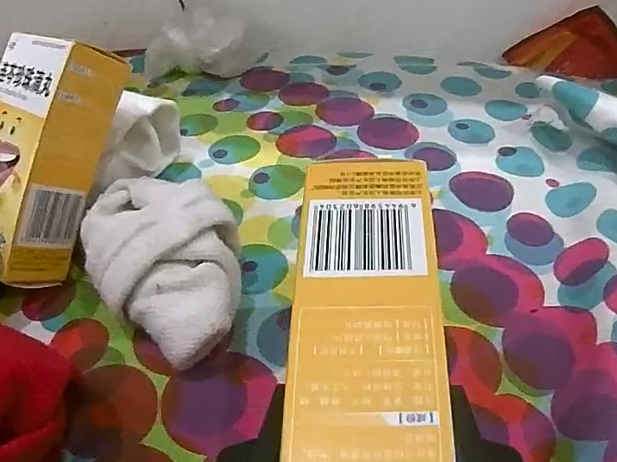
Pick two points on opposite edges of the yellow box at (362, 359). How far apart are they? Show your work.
Real size: about 2.9 cm
Edges: (288, 359), (445, 359)
Size in pixels = 445 - 288 = 157 px
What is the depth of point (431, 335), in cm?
9.7
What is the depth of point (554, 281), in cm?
18.8
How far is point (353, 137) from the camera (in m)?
0.250
